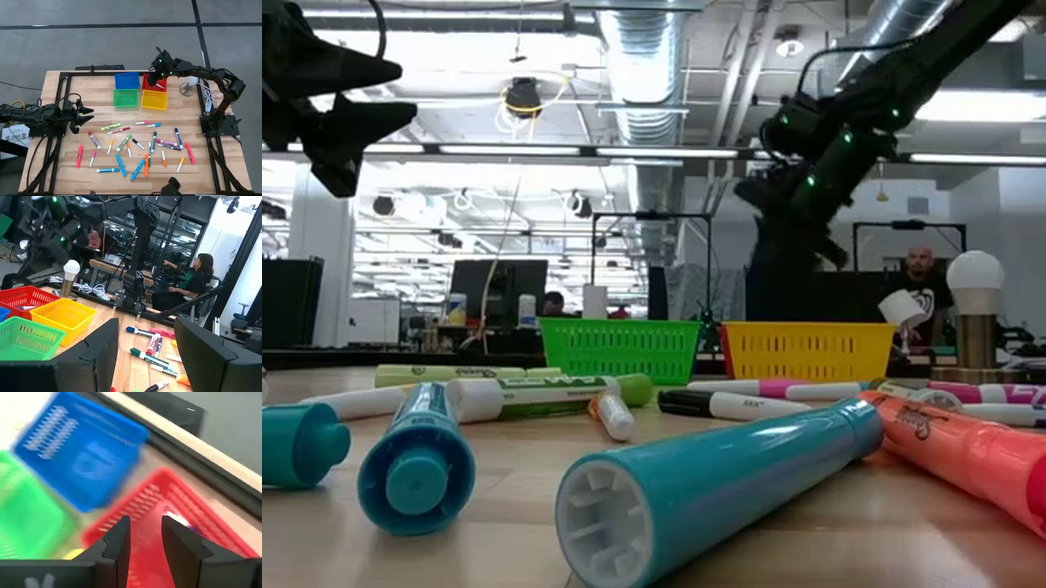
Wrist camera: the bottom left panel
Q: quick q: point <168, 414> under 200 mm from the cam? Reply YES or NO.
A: NO
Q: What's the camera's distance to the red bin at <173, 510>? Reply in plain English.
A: Its depth is about 211 mm.
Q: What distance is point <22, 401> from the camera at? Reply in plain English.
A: Maybe 344 mm.
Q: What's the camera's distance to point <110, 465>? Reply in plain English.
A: 250 mm from the camera.
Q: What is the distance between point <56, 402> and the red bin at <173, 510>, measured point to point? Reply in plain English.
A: The distance is about 216 mm.
